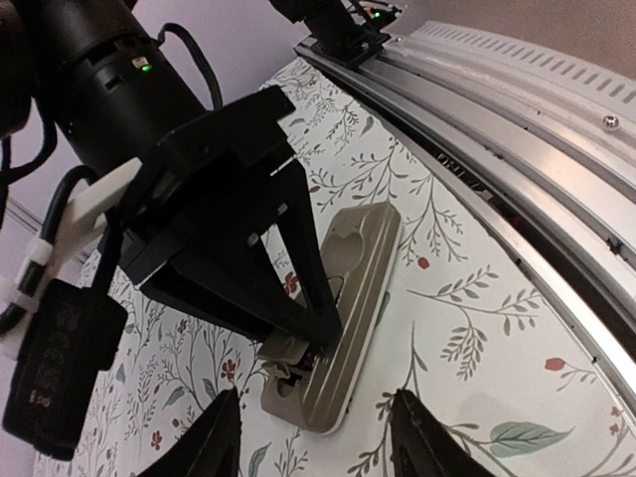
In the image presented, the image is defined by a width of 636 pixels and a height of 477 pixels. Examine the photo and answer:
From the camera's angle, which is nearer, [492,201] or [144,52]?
[144,52]

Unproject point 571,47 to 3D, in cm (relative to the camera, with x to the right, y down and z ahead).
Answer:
(20.1, -14.6, 18.4)

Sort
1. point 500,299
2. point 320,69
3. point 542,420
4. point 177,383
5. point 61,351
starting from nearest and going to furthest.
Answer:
1. point 61,351
2. point 542,420
3. point 500,299
4. point 177,383
5. point 320,69

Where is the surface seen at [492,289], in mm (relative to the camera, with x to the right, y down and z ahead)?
(83, 26, 143)

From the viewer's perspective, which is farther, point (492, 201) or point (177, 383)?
point (177, 383)

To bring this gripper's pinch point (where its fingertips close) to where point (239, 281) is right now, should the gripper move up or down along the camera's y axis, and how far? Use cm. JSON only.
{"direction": "up", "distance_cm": 3.6}

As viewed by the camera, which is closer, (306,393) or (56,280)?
(56,280)

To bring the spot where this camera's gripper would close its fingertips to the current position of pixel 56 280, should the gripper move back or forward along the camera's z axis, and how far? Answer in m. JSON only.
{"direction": "back", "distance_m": 0.018}

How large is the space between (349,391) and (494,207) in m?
0.129

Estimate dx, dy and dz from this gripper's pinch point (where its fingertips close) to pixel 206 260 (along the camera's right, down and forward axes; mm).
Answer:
(-35, -43, 11)

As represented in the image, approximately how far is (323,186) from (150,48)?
7.09 inches

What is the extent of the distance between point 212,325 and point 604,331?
25.7 centimetres

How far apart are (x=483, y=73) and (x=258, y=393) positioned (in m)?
0.287

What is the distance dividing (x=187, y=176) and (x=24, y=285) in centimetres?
5.4

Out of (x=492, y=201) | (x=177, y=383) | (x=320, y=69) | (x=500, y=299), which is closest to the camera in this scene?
(x=500, y=299)

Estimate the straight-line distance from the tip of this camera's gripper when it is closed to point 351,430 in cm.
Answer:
6.8

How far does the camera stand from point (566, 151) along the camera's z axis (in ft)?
0.507

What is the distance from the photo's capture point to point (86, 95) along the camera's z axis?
9.9cm

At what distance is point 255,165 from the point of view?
126mm

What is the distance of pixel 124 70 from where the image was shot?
102mm

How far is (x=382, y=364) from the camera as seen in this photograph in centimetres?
15.6

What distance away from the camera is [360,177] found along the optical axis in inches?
9.89

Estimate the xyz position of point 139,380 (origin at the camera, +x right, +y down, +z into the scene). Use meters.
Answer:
(-0.168, 0.141, 0.276)

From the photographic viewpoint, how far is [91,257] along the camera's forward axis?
2.301ft

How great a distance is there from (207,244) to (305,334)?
57 millimetres

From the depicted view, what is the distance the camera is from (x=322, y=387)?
0.142 m

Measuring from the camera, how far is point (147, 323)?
1.068 ft
